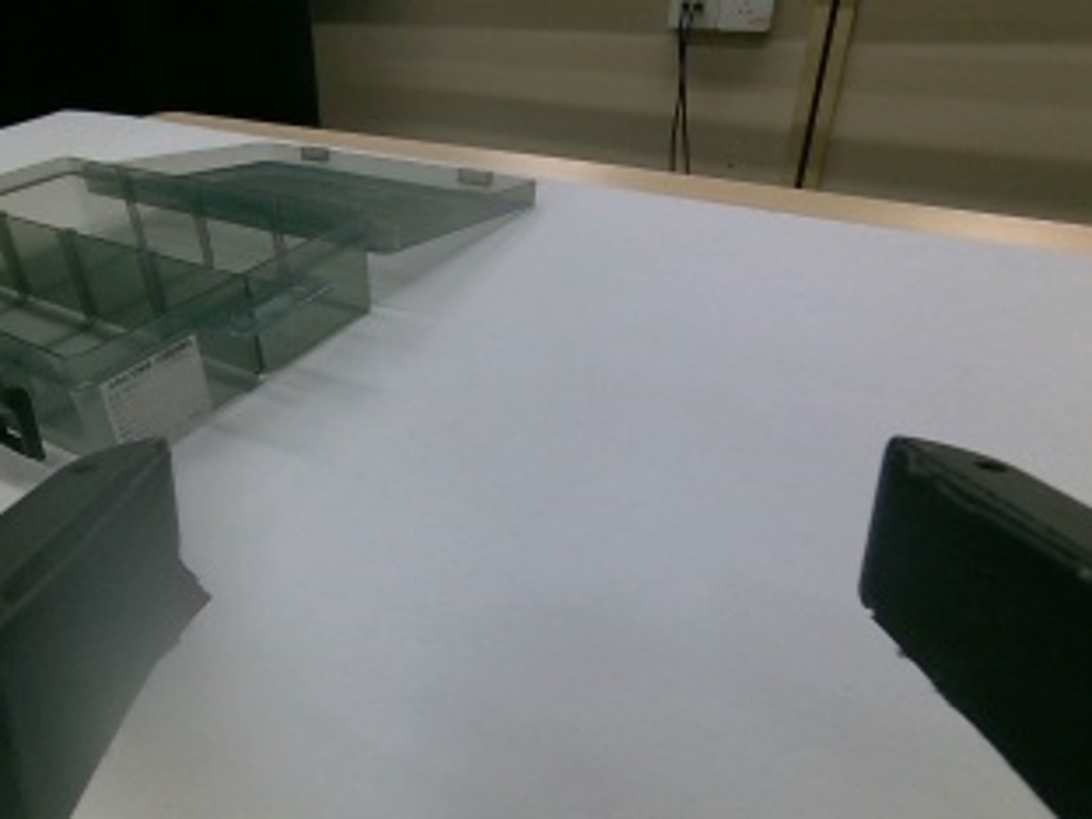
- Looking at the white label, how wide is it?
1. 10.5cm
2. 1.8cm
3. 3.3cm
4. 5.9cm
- 3
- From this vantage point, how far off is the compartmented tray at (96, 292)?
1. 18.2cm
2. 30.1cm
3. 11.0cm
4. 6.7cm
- 2
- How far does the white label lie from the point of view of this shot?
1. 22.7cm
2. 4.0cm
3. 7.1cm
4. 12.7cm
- 1
